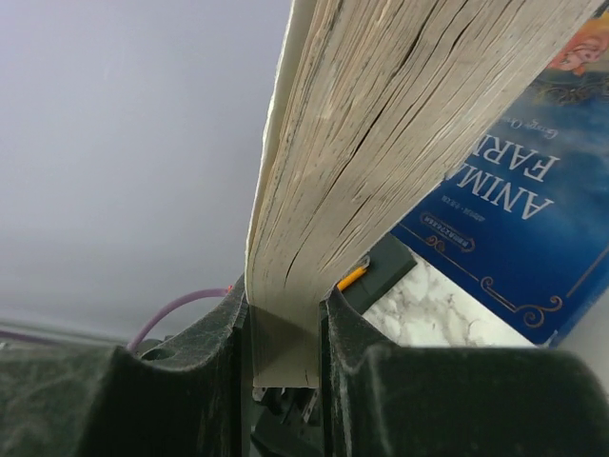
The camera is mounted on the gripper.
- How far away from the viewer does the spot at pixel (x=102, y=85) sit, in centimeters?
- Close to 50.4cm.
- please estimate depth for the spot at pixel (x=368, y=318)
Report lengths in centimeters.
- Looks like 9.4cm.
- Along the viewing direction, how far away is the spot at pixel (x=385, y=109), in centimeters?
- I'd estimate 7.5cm.
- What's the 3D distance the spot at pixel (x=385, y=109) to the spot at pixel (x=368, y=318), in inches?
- The distance is about 2.0in.
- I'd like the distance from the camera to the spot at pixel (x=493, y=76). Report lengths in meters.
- Depth: 0.071m.
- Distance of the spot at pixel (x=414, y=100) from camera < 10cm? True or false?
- True
